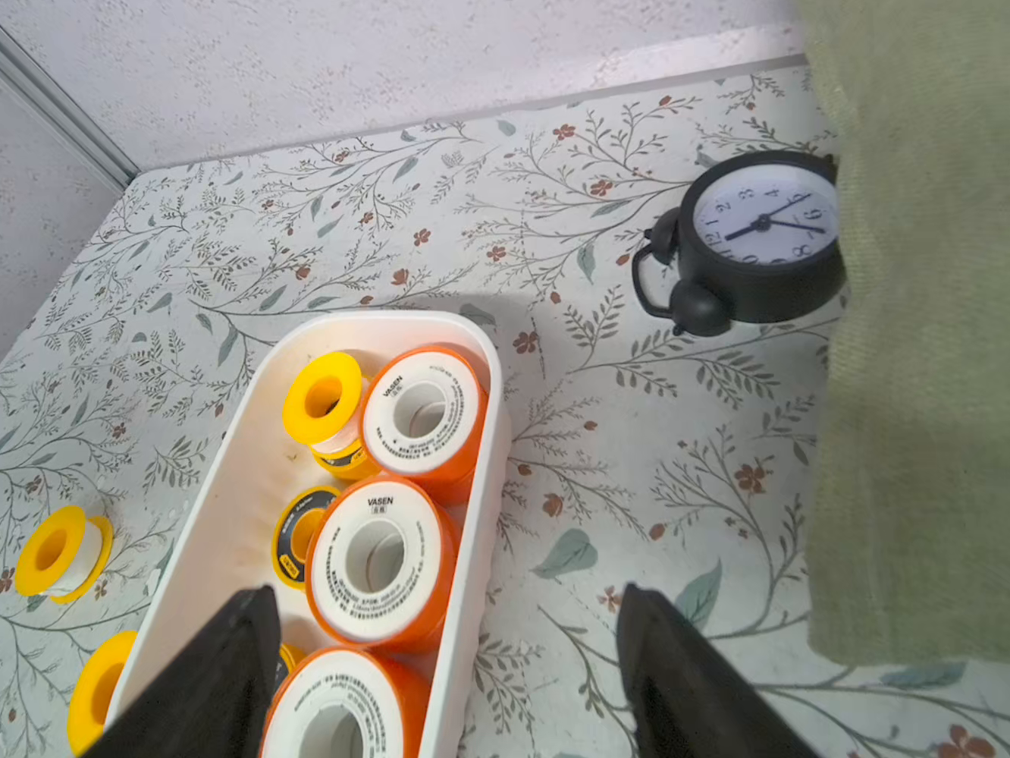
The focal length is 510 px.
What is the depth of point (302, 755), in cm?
21.1
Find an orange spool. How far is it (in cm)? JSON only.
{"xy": [384, 545], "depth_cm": 25.9}
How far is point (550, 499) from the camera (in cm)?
27.9
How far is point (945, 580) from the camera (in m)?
0.141
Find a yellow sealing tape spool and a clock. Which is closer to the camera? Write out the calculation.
Yellow sealing tape spool: at (50, 551), depth ~ 37.3 cm
Clock: at (752, 229), depth ~ 28.5 cm
Comparison: 28.5 < 37.3
Closer to the camera: clock
